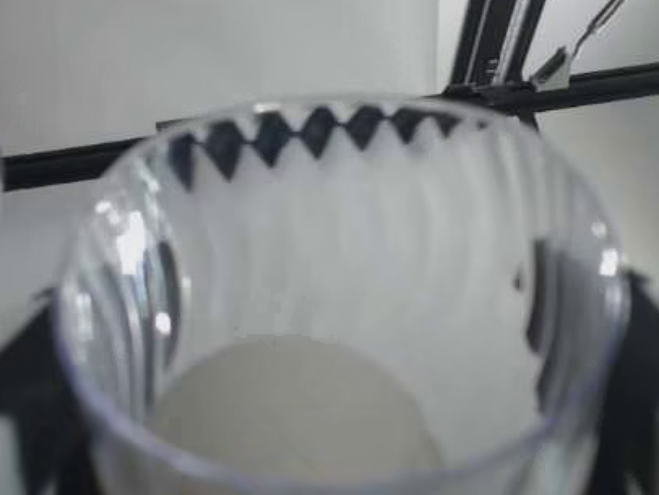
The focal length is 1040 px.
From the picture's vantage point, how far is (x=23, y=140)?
2.772 feet

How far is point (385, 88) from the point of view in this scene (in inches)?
33.86

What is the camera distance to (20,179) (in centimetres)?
82.3

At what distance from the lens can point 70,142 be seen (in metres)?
0.846

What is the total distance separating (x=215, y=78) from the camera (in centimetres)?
84.2

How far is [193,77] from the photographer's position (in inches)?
33.04

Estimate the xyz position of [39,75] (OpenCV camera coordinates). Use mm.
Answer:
(-232, -138, 832)

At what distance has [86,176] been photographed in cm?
82.5

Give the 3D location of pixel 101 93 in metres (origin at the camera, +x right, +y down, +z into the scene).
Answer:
(-0.184, -0.124, 0.838)

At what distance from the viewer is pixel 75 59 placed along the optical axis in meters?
0.831

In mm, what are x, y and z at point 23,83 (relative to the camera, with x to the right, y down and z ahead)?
(-245, -131, 833)

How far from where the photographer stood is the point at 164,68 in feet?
2.742
